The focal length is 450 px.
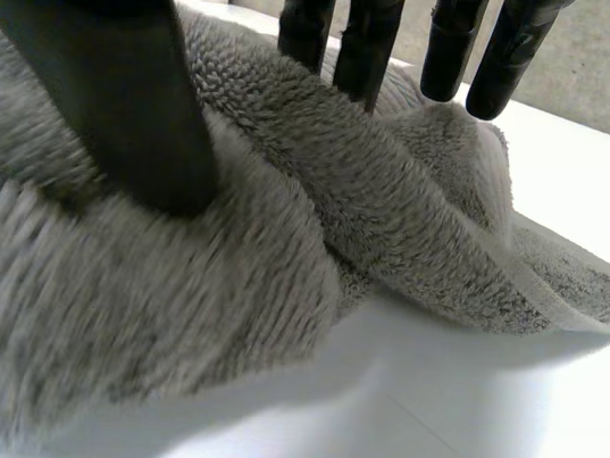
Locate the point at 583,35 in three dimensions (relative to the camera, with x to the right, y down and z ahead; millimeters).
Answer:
(335, -232, 521)

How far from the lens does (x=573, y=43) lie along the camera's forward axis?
52.9 centimetres

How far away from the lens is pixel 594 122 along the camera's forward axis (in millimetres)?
538

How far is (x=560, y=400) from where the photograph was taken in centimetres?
17.9

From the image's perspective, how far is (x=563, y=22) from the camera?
0.530 m

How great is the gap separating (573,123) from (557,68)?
0.073 m

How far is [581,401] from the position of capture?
0.180m

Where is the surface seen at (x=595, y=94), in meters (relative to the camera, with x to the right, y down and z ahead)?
(0.353, -0.163, 0.529)

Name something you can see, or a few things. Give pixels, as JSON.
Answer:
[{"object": "towel", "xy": [292, 240]}]

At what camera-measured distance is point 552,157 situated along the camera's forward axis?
42.8 centimetres

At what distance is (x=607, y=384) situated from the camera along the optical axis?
0.614ft

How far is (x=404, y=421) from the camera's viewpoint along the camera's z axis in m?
0.163
